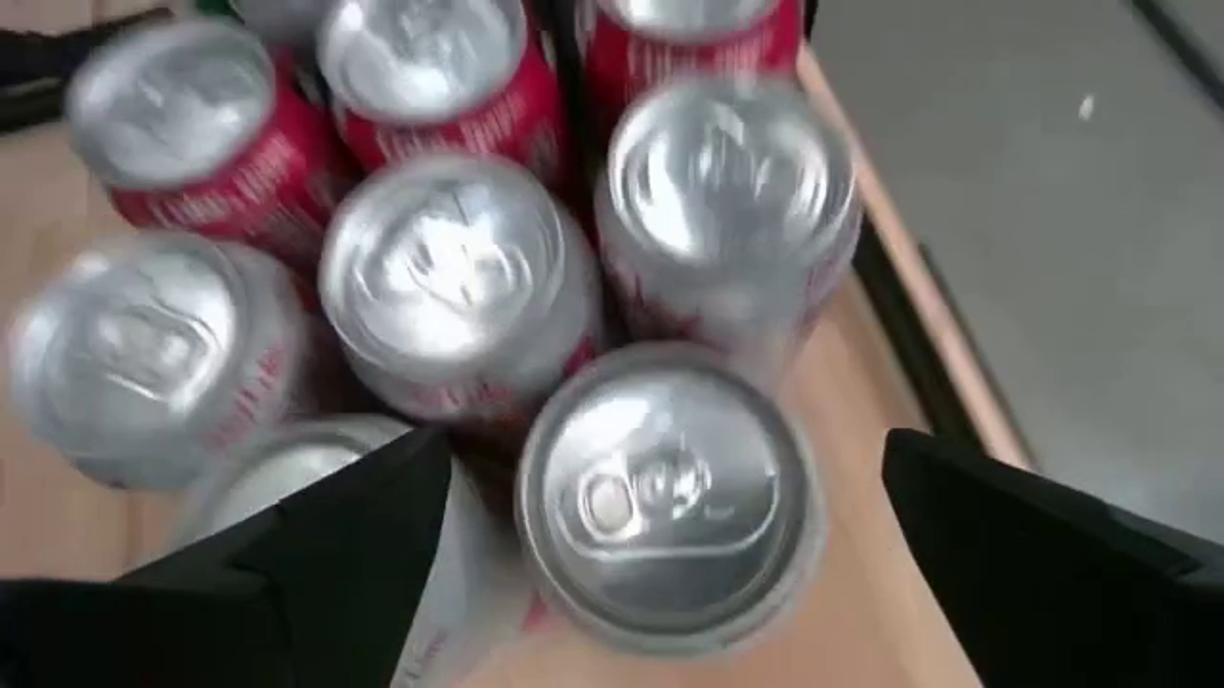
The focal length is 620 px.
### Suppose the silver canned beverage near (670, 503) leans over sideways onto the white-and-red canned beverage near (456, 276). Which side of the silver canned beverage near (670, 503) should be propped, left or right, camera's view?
left

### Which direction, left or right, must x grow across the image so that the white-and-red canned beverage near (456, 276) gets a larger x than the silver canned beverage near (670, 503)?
left

